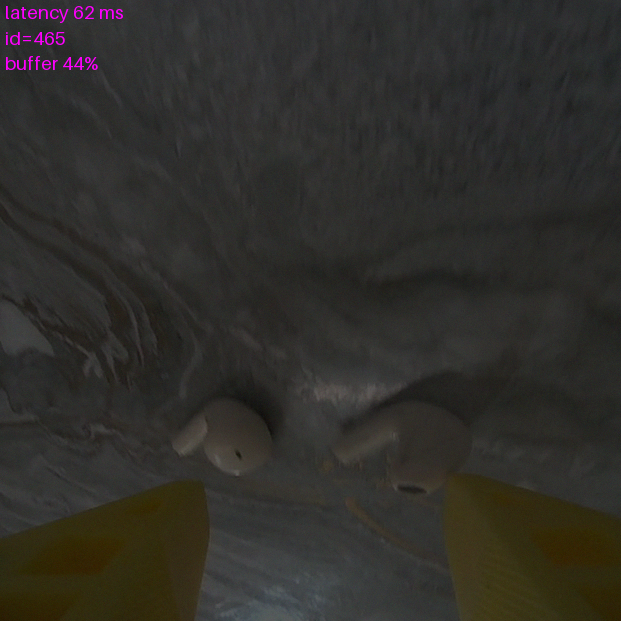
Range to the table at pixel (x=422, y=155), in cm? around 8.6 cm
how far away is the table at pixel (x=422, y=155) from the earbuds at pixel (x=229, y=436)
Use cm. around 7.2 cm
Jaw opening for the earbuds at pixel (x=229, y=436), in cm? around 1.6 cm
